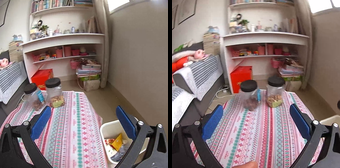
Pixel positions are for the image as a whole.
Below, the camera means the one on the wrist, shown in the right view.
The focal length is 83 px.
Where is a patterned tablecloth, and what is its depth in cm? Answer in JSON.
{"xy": [258, 127], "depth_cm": 36.2}
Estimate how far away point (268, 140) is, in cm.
29.5
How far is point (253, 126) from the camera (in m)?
0.368
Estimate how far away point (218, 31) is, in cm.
96.9
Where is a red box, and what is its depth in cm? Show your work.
Location: (242, 78)
Edge pixels: (231, 79), (252, 78)
Apparent size = √((252 - 231)² + (79 - 78)²) = 21 px
Real size ≈ 27.2 cm
Depth = focal length × real size / apparent size = 83 × 27.2 / 21 = 107.5 cm
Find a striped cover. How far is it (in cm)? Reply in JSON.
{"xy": [191, 79], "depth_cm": 53.7}
